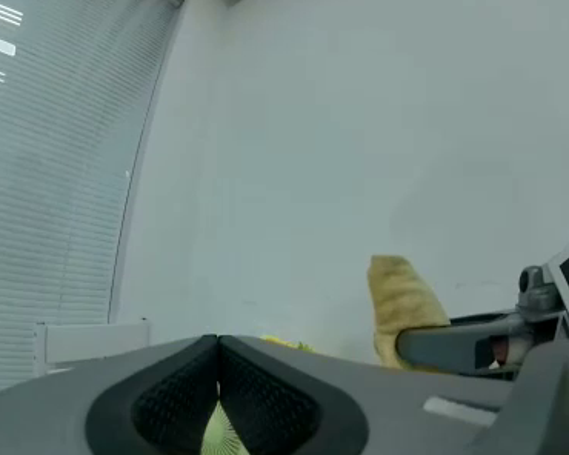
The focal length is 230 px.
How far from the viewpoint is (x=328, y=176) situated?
63.0 cm

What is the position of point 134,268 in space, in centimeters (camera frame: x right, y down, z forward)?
(-47.0, 13.6, 62.9)

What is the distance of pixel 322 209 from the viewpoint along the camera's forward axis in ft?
2.037

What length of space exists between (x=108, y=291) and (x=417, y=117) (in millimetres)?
977

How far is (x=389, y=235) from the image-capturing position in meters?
0.533

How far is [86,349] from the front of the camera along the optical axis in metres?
0.443

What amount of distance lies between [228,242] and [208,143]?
1.460 feet

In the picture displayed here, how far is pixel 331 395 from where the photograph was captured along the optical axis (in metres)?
0.063

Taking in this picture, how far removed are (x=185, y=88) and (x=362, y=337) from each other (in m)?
1.064

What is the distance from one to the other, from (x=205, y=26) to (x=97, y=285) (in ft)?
4.350

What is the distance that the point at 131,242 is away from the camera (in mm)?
625

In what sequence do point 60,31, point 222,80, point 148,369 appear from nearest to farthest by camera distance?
point 148,369, point 60,31, point 222,80

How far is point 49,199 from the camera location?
0.414 m

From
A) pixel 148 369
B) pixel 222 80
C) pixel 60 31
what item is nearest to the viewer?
pixel 148 369

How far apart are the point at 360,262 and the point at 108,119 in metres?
0.851

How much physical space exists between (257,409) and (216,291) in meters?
0.705

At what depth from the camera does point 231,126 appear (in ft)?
2.777

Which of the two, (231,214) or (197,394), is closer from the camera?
(197,394)

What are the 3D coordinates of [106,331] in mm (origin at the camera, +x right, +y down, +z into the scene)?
(-494, 314, 507)

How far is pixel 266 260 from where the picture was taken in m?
0.670

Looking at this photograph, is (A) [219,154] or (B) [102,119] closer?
(B) [102,119]

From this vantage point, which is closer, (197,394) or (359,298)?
(197,394)

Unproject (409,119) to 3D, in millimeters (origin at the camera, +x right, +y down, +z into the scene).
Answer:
(322, -261, 547)
